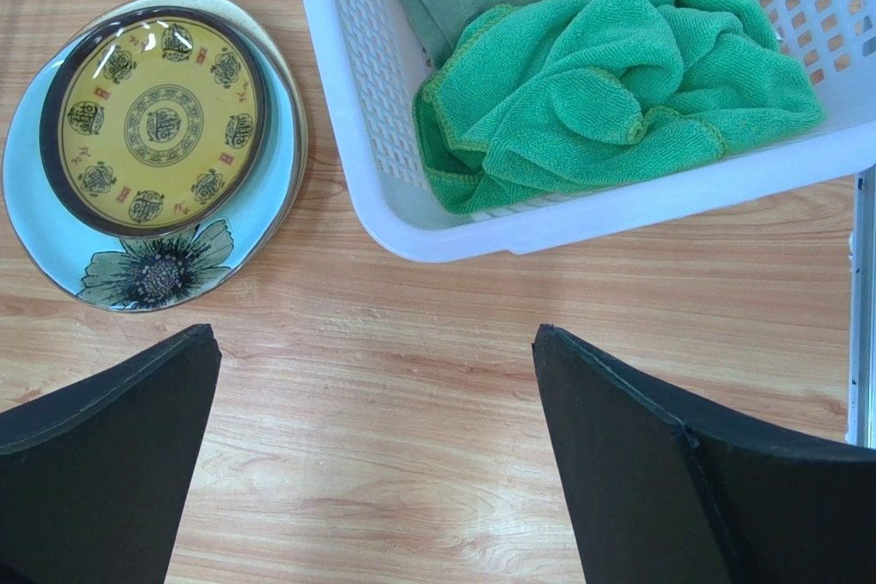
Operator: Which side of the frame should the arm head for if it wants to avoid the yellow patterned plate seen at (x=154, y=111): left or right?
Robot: right
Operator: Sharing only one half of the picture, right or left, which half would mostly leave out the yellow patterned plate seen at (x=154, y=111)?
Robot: right
